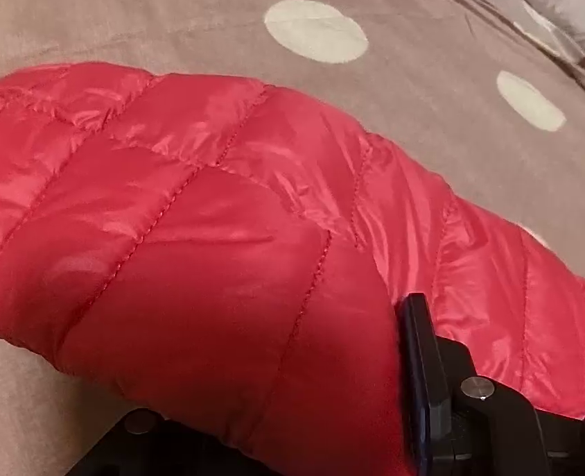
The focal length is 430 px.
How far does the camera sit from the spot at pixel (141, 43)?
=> 20.6 cm.
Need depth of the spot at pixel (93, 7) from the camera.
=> 20.8 cm.
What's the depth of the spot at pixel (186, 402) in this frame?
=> 7.5 cm.
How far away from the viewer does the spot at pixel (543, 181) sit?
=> 25.5 cm.
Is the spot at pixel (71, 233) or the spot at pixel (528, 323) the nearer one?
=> The spot at pixel (71, 233).
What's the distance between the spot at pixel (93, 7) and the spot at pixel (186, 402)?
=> 23.3 cm.
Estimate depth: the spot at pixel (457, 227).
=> 14.7 cm.
